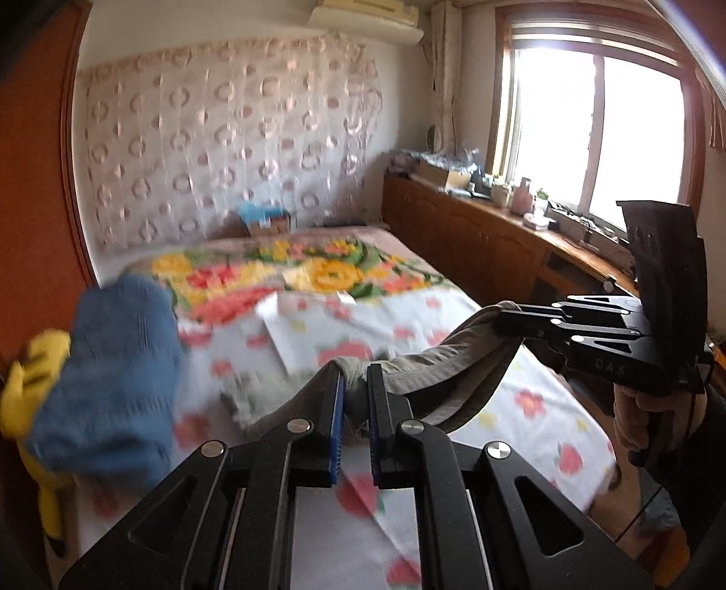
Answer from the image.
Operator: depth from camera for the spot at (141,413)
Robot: 0.172 m
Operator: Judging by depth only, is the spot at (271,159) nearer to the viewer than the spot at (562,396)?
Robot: no
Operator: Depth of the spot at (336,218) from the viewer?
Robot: 2.063 m
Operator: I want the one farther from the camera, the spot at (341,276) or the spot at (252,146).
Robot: the spot at (252,146)
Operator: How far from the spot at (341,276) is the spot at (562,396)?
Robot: 0.861 m
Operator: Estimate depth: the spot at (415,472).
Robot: 0.064 m
